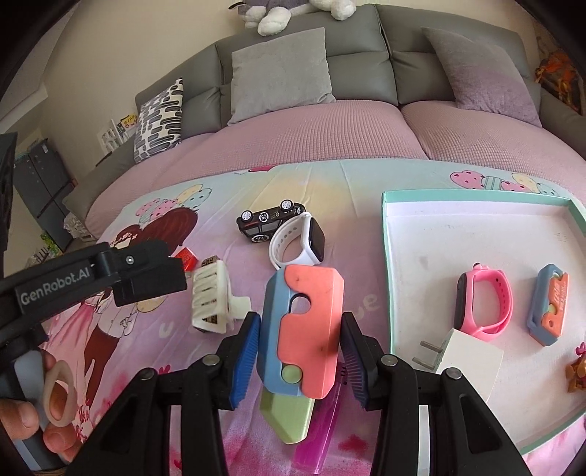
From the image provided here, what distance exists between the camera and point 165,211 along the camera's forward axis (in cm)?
36.1

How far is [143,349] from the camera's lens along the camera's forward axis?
7.38 inches

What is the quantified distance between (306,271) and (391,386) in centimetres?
7.3

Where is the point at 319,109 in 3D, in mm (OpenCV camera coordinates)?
(66, -446, 567)

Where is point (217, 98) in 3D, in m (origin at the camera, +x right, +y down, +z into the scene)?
(-0.389, -0.783, 0.849)

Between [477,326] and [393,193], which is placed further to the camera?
[393,193]

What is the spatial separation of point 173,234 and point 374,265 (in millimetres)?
279

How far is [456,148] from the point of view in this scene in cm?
31.9

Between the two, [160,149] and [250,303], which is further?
[160,149]

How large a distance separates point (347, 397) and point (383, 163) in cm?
30.1

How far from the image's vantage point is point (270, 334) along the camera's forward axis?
107 millimetres

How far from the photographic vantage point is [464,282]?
0.131 metres

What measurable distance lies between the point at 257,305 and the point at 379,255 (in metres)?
0.118

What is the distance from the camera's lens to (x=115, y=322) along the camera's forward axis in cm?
22.3

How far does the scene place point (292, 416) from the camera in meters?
0.096

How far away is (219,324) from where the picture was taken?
155 millimetres

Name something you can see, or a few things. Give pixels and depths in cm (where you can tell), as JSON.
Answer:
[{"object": "pink watch", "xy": [483, 305], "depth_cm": 12.8}, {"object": "black toy car", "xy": [269, 220], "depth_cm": 22.6}, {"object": "white plug", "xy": [465, 357], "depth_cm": 9.5}, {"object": "white watch", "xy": [298, 244]}, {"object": "pink lighter", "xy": [322, 435], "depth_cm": 11.0}, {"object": "teal-rimmed tray", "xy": [388, 263], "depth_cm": 15.2}]
